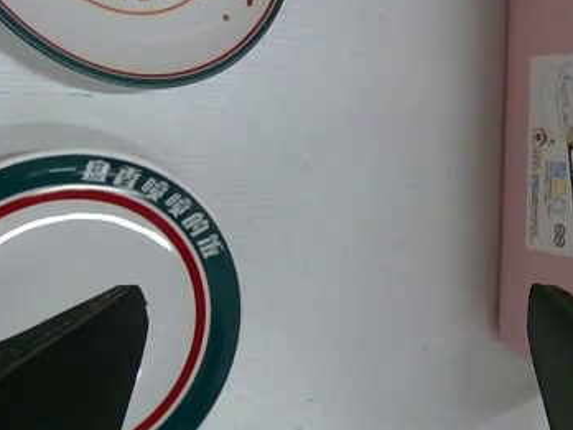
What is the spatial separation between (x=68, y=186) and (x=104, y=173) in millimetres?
17

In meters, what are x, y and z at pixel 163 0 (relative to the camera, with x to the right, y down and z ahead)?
(-0.061, -0.107, 0.334)

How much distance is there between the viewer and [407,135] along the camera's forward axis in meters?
0.454

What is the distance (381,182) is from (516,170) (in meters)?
0.132

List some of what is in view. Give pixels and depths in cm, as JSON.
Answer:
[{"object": "green plate", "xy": [41, 259], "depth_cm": 31.3}]

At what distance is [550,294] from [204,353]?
26.4 centimetres

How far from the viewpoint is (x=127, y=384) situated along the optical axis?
14.4cm

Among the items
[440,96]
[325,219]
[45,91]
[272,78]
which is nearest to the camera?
[45,91]

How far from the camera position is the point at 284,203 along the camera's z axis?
15.62 inches

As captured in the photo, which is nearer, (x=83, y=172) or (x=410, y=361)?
(x=83, y=172)

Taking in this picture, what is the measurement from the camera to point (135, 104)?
1.099ft

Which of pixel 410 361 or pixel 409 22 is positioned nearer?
pixel 409 22

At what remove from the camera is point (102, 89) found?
0.325m

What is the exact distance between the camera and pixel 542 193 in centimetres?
48.0

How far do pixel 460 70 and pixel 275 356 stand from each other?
251 mm

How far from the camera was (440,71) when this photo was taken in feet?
1.527

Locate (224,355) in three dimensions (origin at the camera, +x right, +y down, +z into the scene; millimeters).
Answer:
(-34, 79, 369)

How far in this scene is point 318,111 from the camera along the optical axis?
403 mm
